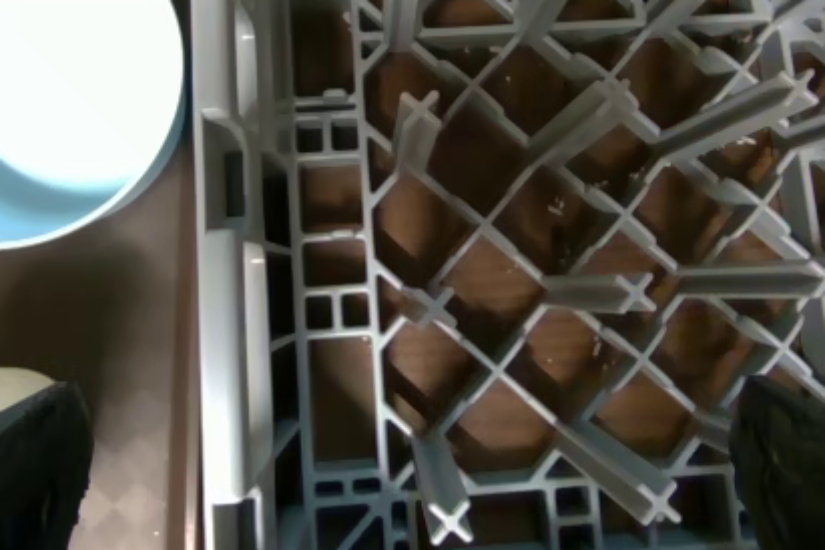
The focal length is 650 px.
By how much should the gripper move forward to bring its tips level with the light blue bowl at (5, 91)?
A) 7.3 inches B) 12.1 inches C) 20.0 inches

A) 7.3 inches

Could you tell me how far to the left or right the light blue bowl is from the fingers?
A) 6.4 inches right B) 6.4 inches left

B) 6.4 inches left

